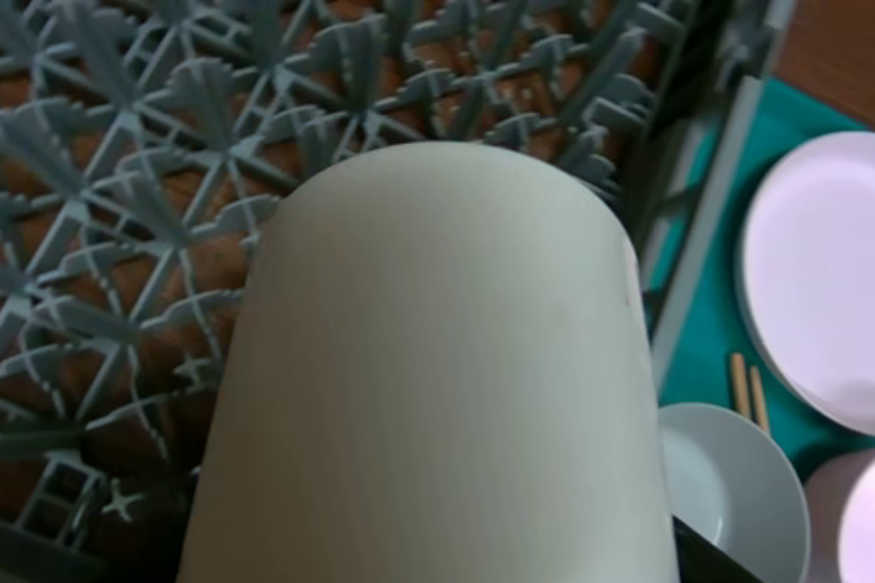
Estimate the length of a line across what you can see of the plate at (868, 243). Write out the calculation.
Physical size: about 18.3 cm
Opposite edges: (867, 133), (867, 433)
Apparent size = 433 - 133 = 300 px
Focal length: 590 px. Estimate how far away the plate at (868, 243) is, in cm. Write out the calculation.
Depth = focal length * physical size / apparent size = 590 * 18.3 / 300 = 36.0 cm
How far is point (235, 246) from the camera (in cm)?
30.6
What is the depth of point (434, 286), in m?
0.07
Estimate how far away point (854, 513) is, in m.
0.33
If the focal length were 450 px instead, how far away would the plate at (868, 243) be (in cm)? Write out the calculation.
Depth = focal length * physical size / apparent size = 450 * 18.3 / 300 = 27.4 cm
